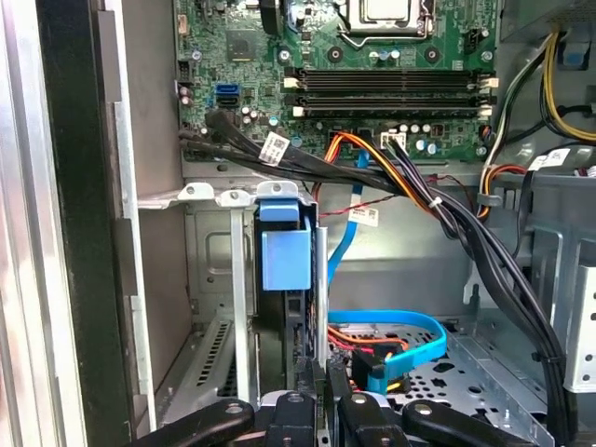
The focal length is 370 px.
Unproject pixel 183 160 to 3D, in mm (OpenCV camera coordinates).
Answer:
(-89, -54, 291)

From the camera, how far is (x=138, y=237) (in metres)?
0.15

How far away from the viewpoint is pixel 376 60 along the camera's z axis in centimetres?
28.1

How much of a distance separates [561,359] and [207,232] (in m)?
0.26

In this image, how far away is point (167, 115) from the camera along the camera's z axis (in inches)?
10.16

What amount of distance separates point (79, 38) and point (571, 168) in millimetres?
270

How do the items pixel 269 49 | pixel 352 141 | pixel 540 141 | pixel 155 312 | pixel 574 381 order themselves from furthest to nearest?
pixel 540 141 > pixel 269 49 > pixel 352 141 > pixel 155 312 > pixel 574 381

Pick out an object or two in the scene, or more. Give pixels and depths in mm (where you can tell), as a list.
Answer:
- blue data cable (428, 350)
- metal drive cage (207, 247): 315 mm
- disk (284, 279): 162 mm

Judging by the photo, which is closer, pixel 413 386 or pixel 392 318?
pixel 392 318

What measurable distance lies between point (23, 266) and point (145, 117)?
0.372 ft

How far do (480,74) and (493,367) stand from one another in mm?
218

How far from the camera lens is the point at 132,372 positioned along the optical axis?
6.07 inches

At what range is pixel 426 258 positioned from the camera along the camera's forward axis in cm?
32.8

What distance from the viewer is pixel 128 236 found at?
0.15 m

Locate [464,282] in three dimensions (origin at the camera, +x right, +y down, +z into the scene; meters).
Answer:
(0.152, 0.049, 0.332)

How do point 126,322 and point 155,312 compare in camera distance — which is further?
point 155,312

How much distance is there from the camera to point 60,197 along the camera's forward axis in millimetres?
137

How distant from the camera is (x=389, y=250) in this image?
12.82 inches
